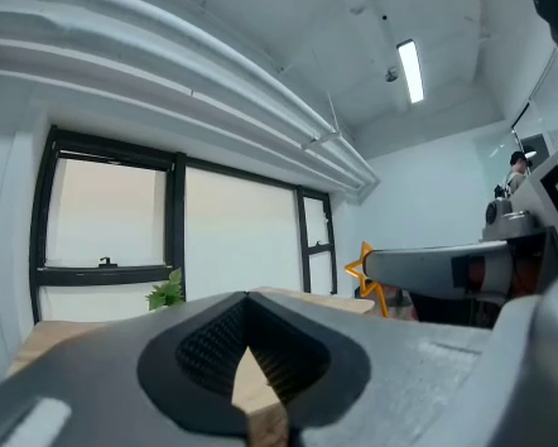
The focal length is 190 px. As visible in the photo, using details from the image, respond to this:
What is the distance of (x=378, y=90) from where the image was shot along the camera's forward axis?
244.5 cm

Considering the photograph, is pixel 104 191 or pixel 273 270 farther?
pixel 273 270

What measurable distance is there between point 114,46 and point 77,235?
1.02 metres

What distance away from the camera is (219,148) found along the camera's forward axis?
4.014 feet

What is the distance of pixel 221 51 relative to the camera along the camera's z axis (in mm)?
646

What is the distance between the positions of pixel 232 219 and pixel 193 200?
39.9cm

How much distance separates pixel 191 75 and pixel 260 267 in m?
1.64

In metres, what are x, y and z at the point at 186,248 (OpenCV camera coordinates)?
(-0.656, 0.192, 1.266)

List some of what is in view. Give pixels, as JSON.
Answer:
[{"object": "star", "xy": [357, 268]}]

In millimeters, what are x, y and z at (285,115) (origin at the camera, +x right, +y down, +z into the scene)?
(75, -808, 1308)

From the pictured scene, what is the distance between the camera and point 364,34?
1.50 metres

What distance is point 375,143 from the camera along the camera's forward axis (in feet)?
10.96

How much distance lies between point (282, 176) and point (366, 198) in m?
2.20

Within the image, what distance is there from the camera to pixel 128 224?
37.93 inches

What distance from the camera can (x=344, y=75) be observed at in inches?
83.45

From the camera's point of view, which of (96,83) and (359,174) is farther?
(359,174)

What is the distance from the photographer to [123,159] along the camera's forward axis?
905mm

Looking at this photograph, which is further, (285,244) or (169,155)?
(285,244)
